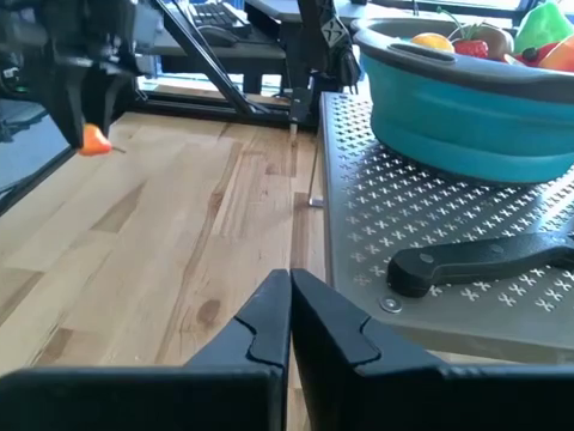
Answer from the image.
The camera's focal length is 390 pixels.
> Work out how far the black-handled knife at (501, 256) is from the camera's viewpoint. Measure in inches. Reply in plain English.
7.1 inches, roughly.
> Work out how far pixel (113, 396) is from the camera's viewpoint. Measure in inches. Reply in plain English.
1.3 inches, roughly.
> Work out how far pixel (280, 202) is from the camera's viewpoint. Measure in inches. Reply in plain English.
18.8 inches, roughly.
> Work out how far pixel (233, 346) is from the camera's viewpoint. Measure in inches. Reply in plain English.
2.5 inches, roughly.
